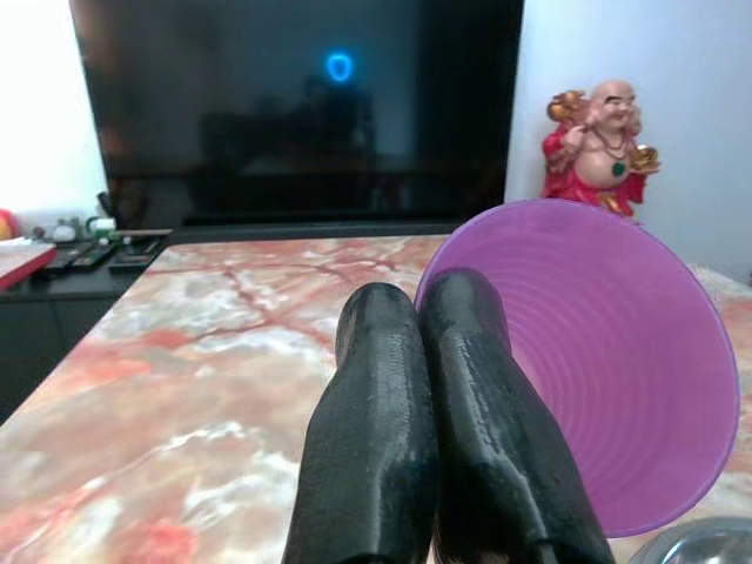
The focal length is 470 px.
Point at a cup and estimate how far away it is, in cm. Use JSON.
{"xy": [611, 363], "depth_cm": 13.6}
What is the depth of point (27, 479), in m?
0.324
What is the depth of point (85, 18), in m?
1.036
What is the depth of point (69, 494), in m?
0.312
